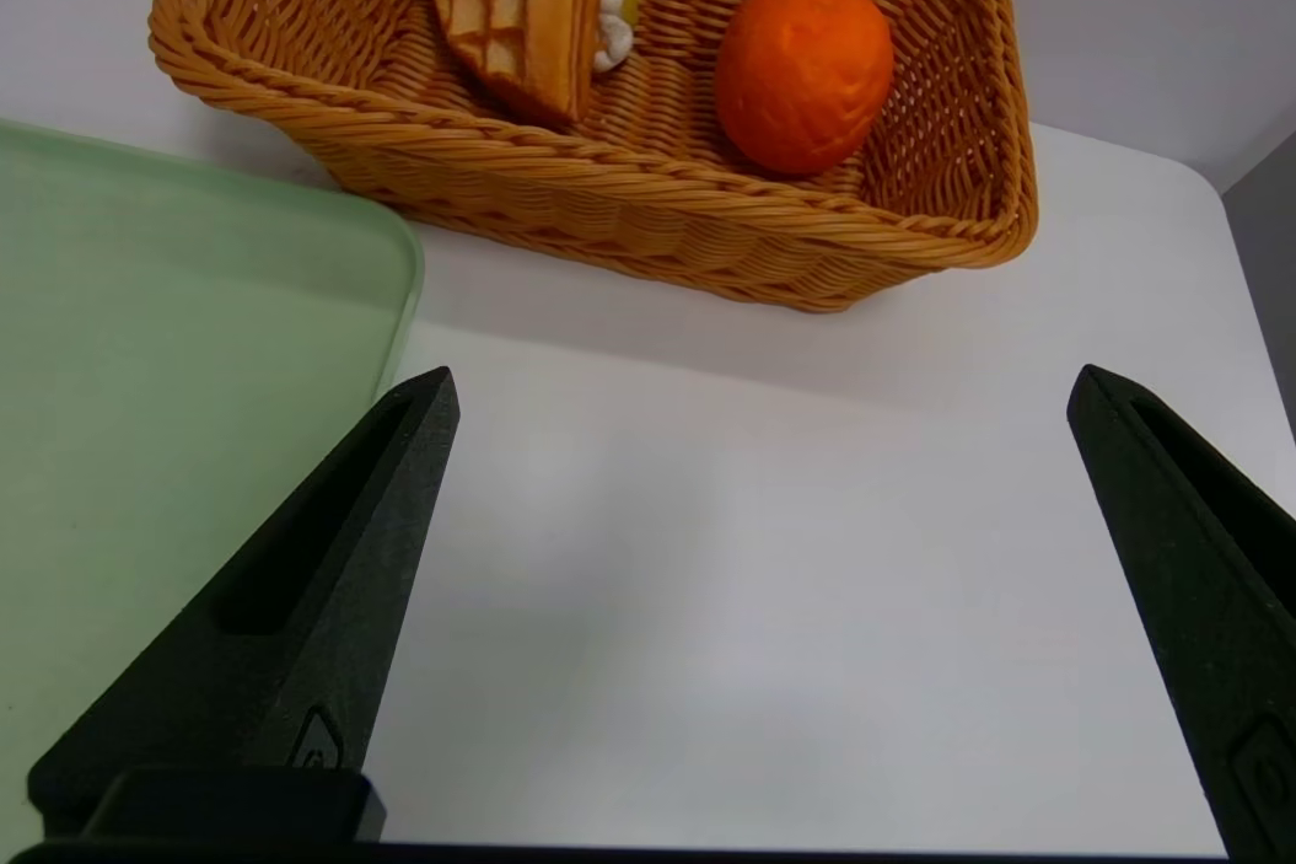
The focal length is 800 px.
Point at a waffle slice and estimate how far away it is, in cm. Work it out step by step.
Position in the image: (519, 23)
Edges: (455, 52), (593, 52)
Span in pixels = 593 - 455 = 138 px
Real span: about 5.6 cm
Depth = focal length * real span / span in pixels = 800 * 5.6 / 138 = 32.5 cm
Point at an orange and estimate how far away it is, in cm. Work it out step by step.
Position in the image: (802, 79)
Edges: (715, 76), (891, 76)
Span in pixels = 891 - 715 = 176 px
Real span: about 7.1 cm
Depth = focal length * real span / span in pixels = 800 * 7.1 / 176 = 32.3 cm
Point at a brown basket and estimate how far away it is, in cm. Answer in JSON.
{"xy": [633, 196], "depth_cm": 25.0}
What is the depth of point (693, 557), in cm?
28.5
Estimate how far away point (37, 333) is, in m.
0.270
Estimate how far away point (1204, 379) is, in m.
0.383
